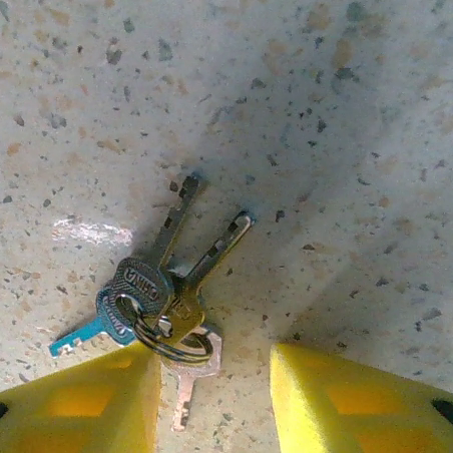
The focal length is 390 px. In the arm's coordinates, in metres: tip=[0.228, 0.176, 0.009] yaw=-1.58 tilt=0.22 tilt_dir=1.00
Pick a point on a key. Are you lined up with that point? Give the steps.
Key: at (186, 373)
Spot straight below the gripper: (216, 361)
Gap right in the image ≈ -0.008 m
Gap up in the image ≈ -0.006 m
Image right, in the arm's axes = (cos(yaw), sin(yaw)) = (cos(-1.58), sin(-1.58)) = (-0.009, -1.000)
Image up, in the arm's axes = (-sin(yaw), cos(yaw)) = (1.000, -0.009)
Move = gap right · image right + gap up · image up = -0.008 · (-0.009, -1.000) + (-0.006) · (1.000, -0.009) = (-0.006, 0.008) m
New position = tip + move = (0.228, 0.176) + (-0.006, 0.008) = (0.222, 0.184) m
Length of the move = √((-0.006)² + 0.008²) = 0.010 m
Lined up (within 0.02 m)? 0.010 < 0.02, so yes
